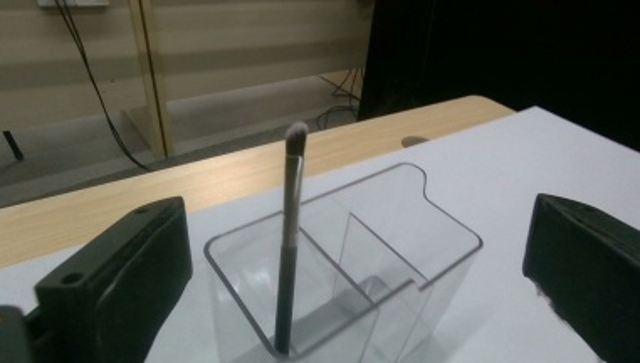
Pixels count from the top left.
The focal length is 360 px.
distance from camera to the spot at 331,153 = 44 cm
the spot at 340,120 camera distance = 196 cm
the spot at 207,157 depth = 151 cm
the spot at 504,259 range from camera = 30 cm
